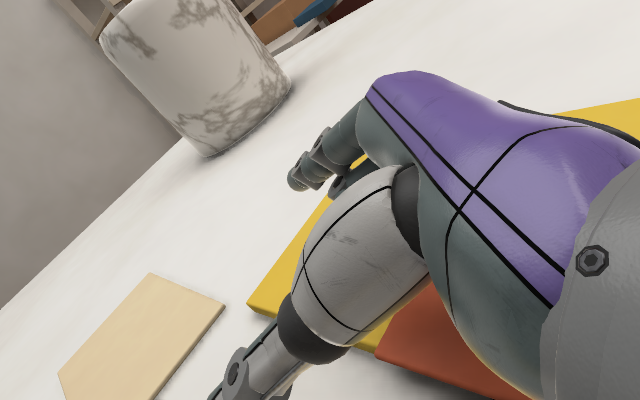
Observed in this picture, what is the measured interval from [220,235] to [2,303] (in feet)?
7.90

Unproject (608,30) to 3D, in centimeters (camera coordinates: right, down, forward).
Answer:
(20.7, -12.1, 30.2)

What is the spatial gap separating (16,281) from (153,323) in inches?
94.69

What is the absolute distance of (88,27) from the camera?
2384mm

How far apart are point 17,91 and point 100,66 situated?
458 millimetres

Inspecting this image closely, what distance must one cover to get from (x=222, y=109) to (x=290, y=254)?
476mm

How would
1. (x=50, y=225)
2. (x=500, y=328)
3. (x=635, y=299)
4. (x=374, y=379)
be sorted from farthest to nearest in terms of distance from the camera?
(x=50, y=225)
(x=374, y=379)
(x=500, y=328)
(x=635, y=299)

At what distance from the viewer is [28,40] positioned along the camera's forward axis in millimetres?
2323

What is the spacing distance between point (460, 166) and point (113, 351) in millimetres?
429

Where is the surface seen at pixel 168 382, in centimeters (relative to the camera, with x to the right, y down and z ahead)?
(-11.4, 13.7, 31.7)

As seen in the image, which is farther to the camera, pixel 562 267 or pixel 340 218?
pixel 340 218

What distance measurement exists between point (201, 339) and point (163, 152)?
262.0 centimetres

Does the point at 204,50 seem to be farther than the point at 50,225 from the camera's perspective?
No

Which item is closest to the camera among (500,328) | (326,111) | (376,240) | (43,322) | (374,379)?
(500,328)

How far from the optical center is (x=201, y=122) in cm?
74.2

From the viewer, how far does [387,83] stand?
124 mm

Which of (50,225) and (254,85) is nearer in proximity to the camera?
(254,85)

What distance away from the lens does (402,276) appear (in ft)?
0.30

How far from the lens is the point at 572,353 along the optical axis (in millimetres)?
50

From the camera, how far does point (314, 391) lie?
8.77 inches

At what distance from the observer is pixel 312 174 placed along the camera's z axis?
190 mm

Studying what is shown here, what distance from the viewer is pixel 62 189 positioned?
2.41 meters

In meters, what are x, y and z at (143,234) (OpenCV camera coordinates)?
(-0.291, 0.057, 0.695)
